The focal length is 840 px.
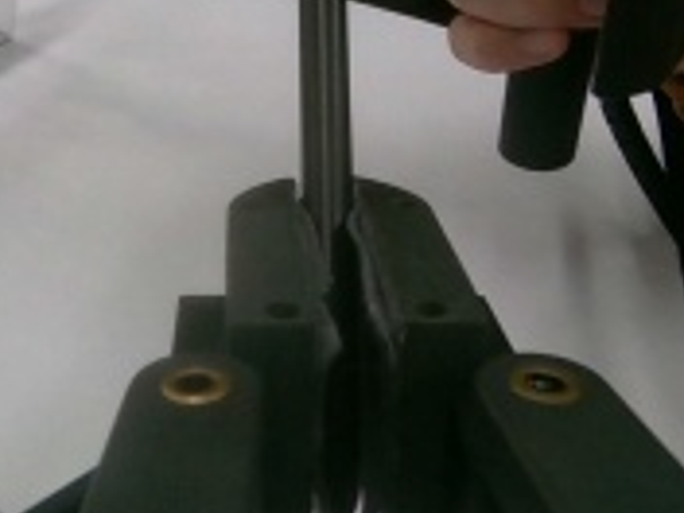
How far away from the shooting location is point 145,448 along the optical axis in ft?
0.206

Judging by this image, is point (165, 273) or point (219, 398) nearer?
point (219, 398)

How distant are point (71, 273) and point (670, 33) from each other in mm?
183

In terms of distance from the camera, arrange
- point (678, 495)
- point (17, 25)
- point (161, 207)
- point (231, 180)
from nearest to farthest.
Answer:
point (678, 495) → point (161, 207) → point (231, 180) → point (17, 25)

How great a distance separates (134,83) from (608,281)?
0.700 ft

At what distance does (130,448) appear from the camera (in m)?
0.062

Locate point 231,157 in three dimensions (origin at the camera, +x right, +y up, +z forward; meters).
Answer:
(-0.045, 0.040, 0.336)

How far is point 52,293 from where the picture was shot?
0.797ft

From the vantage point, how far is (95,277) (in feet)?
0.832

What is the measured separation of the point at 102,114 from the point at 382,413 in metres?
0.284

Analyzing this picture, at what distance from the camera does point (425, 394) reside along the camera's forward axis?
0.258 feet

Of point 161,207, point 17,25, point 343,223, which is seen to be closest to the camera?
point 343,223

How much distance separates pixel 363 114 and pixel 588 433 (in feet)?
1.117

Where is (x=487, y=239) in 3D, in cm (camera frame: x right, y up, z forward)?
(5.5, 0.7, 33.5)

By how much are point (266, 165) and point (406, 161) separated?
68 mm

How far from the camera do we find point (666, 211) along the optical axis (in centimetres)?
37.3

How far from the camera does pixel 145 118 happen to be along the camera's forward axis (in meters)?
0.343

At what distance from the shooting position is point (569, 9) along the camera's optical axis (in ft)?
0.733

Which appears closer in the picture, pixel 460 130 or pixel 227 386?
pixel 227 386

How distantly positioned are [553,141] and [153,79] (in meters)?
0.190

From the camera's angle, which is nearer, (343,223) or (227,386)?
(227,386)

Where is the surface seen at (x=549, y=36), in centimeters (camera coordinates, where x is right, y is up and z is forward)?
(5.6, 6.1, 23.6)

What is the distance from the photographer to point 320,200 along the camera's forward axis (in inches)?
3.96
